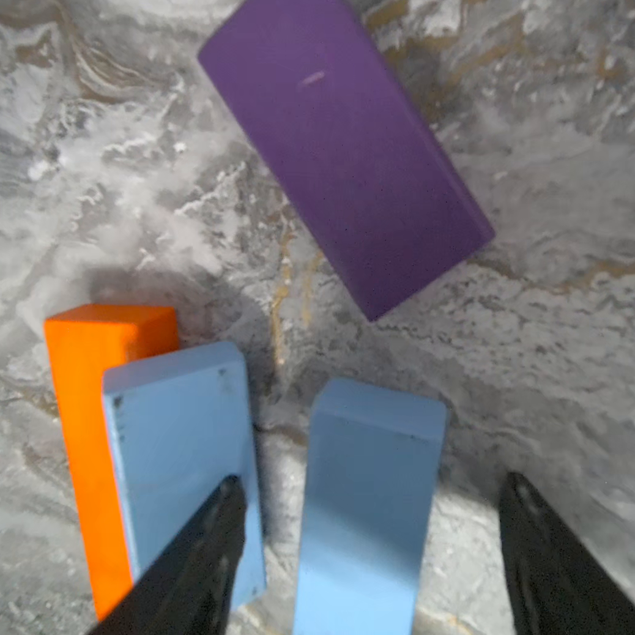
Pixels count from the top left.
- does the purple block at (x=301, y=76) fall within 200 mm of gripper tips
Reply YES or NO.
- YES
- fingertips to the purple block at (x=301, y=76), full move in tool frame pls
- Left 14 mm, up 83 mm and forward 17 mm
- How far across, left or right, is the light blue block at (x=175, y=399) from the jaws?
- Left 44 mm
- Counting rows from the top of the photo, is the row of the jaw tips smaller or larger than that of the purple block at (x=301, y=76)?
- Larger
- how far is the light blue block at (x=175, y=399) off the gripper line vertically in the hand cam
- Up 25 mm
